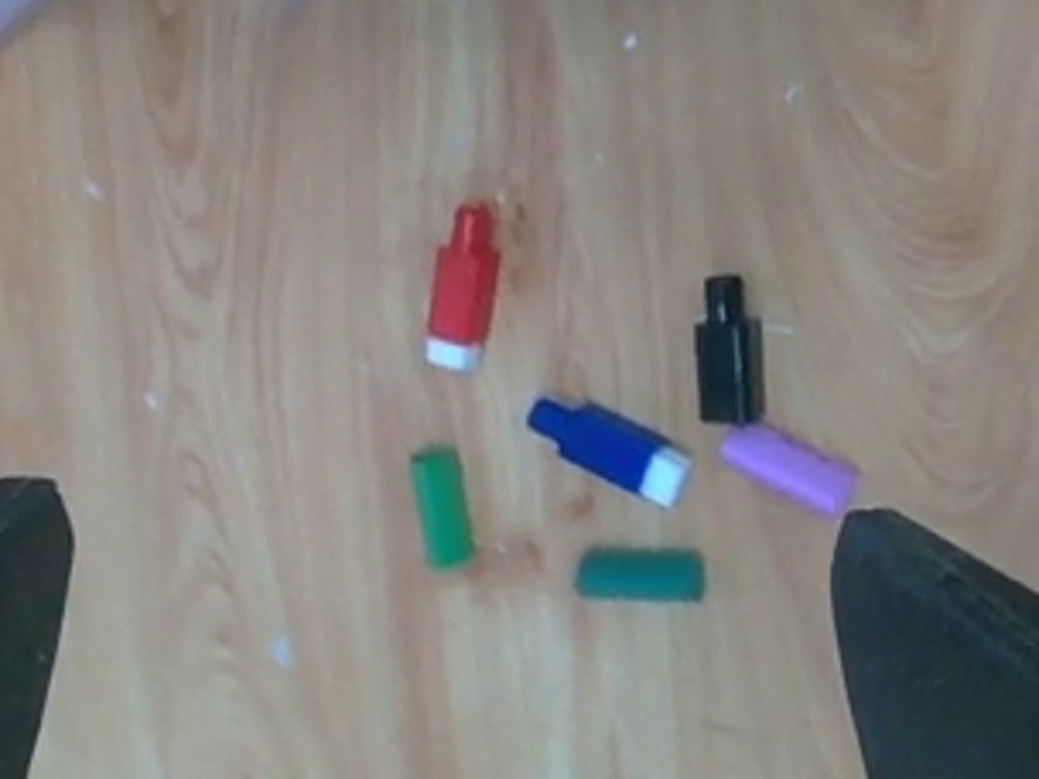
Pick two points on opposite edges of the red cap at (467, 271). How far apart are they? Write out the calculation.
Physical span ≈ 3.6 cm
Opposite edges: (456, 346), (478, 204)
Span in the image = sqrt((478 - 456)^2 + (346 - 204)^2) = 144 px
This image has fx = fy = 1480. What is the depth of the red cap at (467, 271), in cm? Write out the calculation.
Distance from the camera = focal length * physical span / span in the image = 1480 * 3.6 / 144 = 37.0 cm
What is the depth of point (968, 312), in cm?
31.9
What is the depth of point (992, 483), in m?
0.323
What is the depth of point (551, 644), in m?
0.386
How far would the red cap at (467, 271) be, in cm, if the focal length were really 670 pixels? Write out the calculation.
Distance from the camera = focal length * physical span / span in the image = 670 * 3.6 / 144 = 16.8 cm
